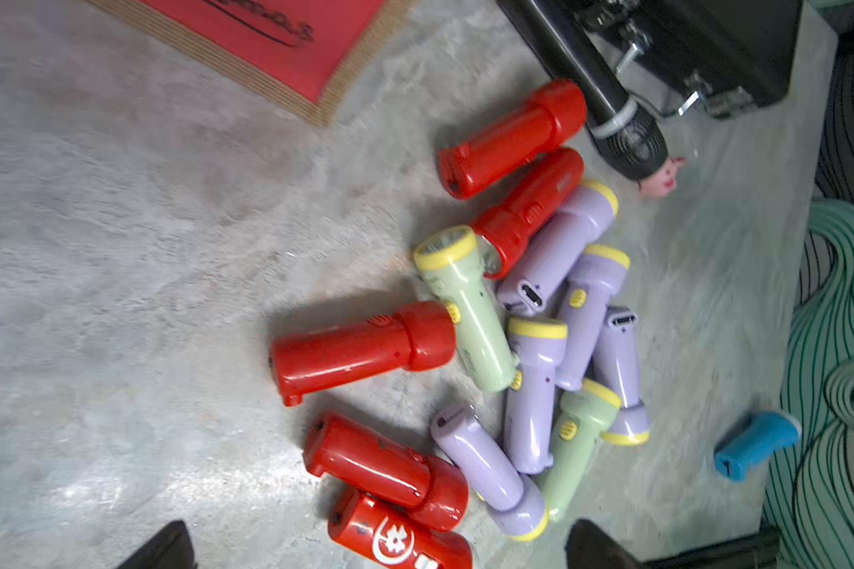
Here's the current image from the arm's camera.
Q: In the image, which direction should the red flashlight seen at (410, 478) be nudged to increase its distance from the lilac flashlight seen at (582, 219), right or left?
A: left
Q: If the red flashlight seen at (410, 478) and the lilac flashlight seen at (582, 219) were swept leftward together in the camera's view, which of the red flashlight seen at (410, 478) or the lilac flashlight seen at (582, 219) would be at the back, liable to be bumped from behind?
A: the lilac flashlight
